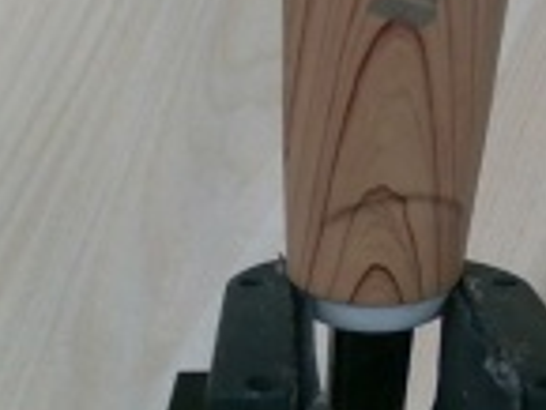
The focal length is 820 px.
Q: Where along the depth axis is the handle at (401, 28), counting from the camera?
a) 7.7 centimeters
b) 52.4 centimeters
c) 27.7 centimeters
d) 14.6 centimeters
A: a
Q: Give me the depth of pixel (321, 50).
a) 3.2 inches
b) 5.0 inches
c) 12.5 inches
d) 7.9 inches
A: a
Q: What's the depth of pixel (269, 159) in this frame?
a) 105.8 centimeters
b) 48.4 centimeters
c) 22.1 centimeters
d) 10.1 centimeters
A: c
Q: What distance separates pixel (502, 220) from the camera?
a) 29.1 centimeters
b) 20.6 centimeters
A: b
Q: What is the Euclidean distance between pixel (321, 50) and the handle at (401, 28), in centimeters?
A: 0.8 centimeters
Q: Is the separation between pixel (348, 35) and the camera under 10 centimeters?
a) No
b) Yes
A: b
